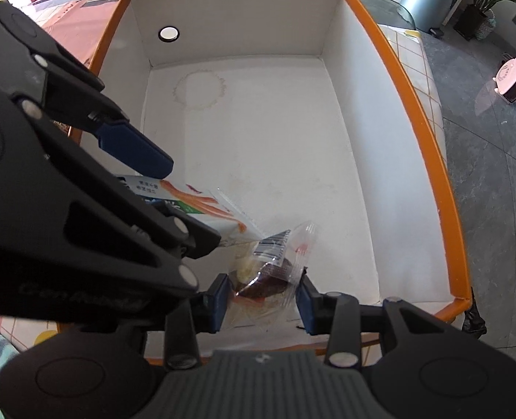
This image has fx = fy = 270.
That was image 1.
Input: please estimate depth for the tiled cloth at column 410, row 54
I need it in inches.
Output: The distance from the camera to the tiled cloth at column 410, row 54 is 13 in.
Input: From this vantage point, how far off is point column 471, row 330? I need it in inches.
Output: The range from the camera to point column 471, row 330 is 14 in.
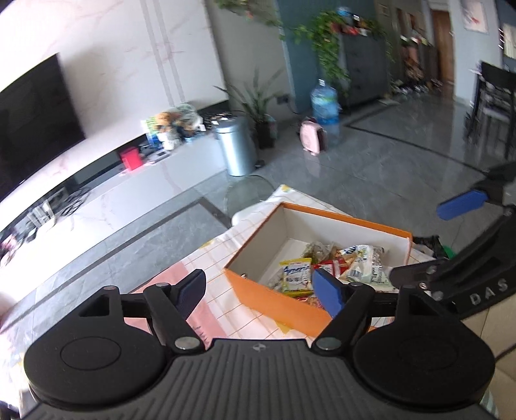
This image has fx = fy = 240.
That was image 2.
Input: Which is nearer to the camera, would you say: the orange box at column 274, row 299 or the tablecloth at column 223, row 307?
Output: Checking the orange box at column 274, row 299 against the tablecloth at column 223, row 307, the one with less depth is the orange box.
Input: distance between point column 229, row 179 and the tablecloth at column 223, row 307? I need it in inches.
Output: Between point column 229, row 179 and the tablecloth at column 223, row 307, the distance is 54 in.
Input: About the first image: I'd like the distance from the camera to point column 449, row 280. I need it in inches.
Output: The distance from the camera to point column 449, row 280 is 5 in.
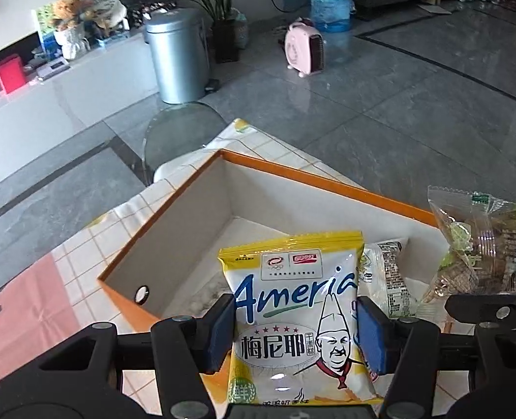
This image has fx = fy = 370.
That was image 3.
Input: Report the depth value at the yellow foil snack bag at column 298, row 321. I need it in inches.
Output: The photo places the yellow foil snack bag at column 298, row 321 at a depth of 5 in.
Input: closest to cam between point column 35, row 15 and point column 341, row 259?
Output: Depth-wise, of point column 35, row 15 and point column 341, row 259, the nearer is point column 341, row 259.
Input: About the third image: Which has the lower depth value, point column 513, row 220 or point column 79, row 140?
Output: Of point column 513, row 220 and point column 79, row 140, the shallower in depth is point column 513, row 220.
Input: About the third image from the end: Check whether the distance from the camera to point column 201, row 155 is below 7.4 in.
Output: nope
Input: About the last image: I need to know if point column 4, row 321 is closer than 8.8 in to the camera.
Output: nope
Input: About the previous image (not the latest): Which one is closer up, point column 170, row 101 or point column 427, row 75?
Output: Comparing point column 170, row 101 with point column 427, row 75, the nearer to the camera is point column 170, row 101.
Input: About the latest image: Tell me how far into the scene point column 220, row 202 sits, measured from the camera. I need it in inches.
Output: The camera sees point column 220, row 202 at a depth of 18 in.
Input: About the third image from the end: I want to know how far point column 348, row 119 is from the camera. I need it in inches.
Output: The camera depth at point column 348, row 119 is 10 in.
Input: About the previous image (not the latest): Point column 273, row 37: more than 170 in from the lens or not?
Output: nope
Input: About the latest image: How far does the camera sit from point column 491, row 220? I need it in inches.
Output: From the lens, point column 491, row 220 is about 6 in away.
